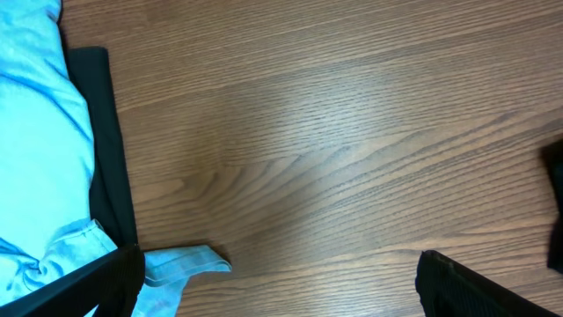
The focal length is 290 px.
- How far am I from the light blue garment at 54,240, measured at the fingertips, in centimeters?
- 31.2 cm
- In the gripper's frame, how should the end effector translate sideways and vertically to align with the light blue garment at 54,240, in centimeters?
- 23.6 cm left and 13.3 cm down
